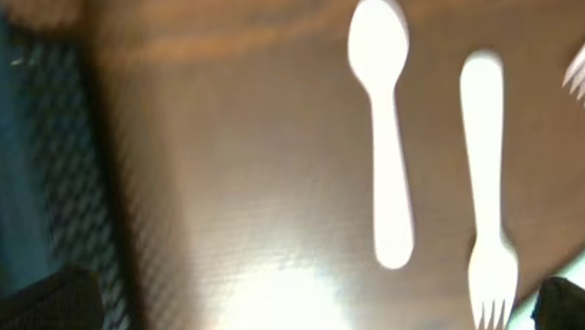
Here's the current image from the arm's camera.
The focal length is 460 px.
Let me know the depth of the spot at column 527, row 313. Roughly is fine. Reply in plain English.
The spot at column 527, row 313 appears at a camera distance of 275 millimeters.
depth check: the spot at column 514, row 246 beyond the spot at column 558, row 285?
yes
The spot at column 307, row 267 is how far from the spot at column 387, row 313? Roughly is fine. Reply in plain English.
Between the spot at column 387, row 313 and the spot at column 307, row 267, the distance is 57 millimeters.
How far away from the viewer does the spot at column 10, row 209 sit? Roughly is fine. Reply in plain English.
The spot at column 10, row 209 lies at roughly 315 millimeters from the camera.
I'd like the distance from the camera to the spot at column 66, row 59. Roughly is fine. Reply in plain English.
The spot at column 66, row 59 is at a depth of 300 millimeters.
